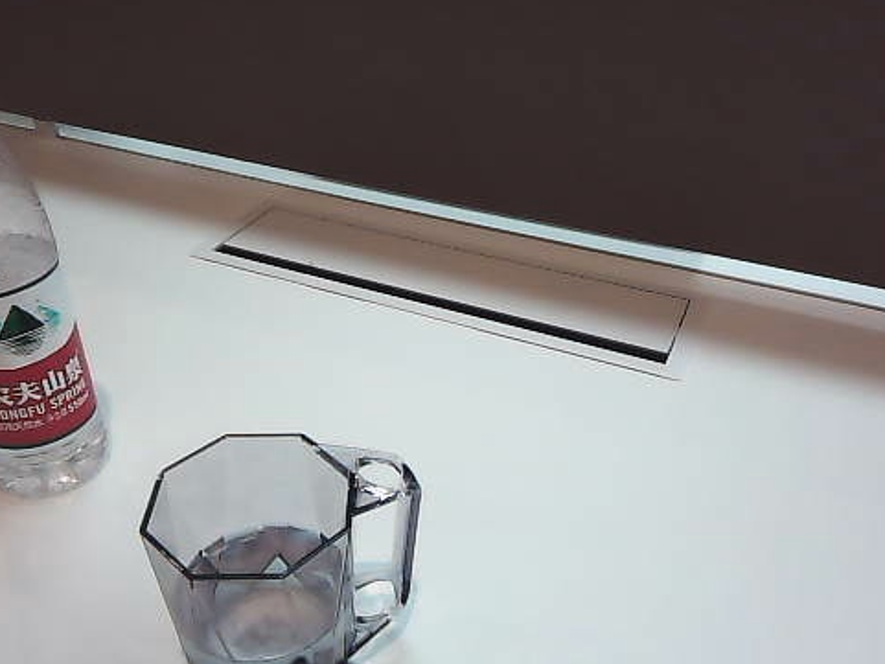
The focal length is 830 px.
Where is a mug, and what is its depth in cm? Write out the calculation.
Position in the image: (267, 576)
Edge pixels: (170, 612), (418, 488)
Apparent span = sqrt((418 - 170)**2 + (612 - 488)**2) = 277 px
Real span ~ 10.6 cm
Depth = focal length * real span / apparent span = 830 * 10.6 / 277 = 31.8 cm
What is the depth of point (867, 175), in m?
0.577
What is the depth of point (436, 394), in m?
0.545
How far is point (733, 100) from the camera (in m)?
0.586
